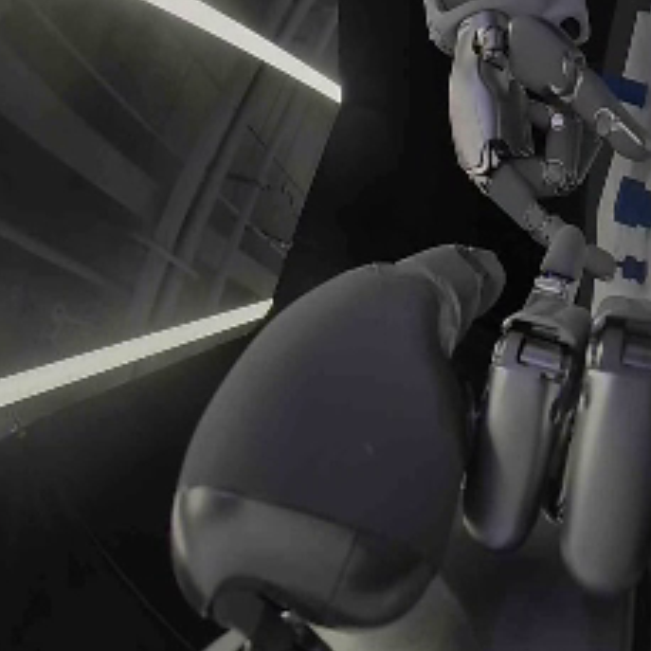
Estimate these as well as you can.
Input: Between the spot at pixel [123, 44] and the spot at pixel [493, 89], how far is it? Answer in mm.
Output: 2548 mm.
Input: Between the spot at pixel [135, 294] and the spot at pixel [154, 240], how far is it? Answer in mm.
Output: 334 mm.
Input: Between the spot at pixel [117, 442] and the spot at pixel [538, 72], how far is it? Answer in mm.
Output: 1033 mm.
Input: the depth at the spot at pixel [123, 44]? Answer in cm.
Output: 200.0 cm.
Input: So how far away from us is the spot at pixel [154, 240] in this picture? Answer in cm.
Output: 273.6 cm.
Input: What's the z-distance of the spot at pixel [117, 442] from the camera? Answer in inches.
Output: 36.1 in.
